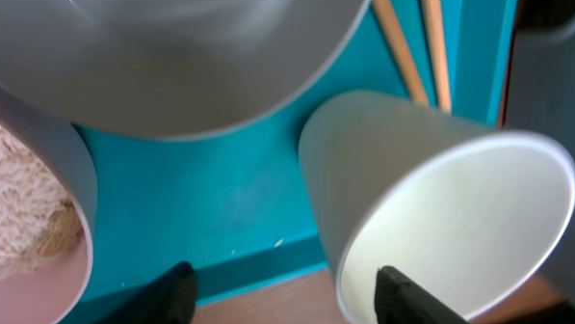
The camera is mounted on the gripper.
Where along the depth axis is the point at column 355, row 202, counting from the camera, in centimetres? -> 8.7 cm, roughly.
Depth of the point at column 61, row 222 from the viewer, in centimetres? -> Around 13.3 cm.
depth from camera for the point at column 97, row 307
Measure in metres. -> About 0.177 m.
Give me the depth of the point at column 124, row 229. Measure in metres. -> Depth: 0.162 m.
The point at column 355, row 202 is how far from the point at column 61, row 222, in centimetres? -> Around 12.6 cm, point to point.
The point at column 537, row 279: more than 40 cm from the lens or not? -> no
